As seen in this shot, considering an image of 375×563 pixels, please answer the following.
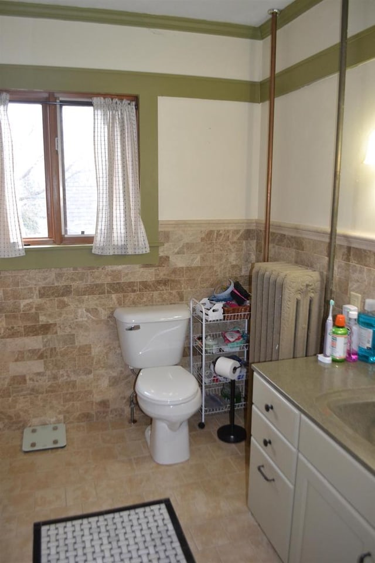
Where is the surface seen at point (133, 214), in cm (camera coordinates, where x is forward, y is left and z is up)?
(281, 33, 42)

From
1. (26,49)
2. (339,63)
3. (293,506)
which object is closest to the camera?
(293,506)

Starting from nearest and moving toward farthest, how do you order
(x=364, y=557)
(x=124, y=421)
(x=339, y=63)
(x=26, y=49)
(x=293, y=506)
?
(x=364, y=557)
(x=293, y=506)
(x=339, y=63)
(x=26, y=49)
(x=124, y=421)

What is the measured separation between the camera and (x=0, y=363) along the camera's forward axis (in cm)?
281

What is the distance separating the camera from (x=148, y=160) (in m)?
2.82

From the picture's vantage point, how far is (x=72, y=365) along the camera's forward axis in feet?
9.63

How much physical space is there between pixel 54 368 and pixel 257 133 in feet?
6.69

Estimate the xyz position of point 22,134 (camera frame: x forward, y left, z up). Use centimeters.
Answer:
(269, 98, 88)

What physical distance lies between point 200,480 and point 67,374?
108 centimetres

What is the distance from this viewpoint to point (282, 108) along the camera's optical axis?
270cm

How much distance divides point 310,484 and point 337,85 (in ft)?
5.87

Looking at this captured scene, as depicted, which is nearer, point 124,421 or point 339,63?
point 339,63

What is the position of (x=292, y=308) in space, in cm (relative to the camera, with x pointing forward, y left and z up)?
(224, -52, -14)

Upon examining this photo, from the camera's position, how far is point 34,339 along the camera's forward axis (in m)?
2.84

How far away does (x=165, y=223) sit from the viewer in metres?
2.93

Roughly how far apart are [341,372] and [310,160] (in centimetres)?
119

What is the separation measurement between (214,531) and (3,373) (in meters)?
1.57

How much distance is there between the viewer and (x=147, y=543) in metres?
2.02

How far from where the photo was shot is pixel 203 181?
2.97m

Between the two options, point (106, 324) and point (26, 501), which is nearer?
point (26, 501)

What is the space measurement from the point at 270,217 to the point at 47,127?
4.84 feet

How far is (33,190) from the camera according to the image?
2.77m

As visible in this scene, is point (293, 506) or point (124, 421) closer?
point (293, 506)
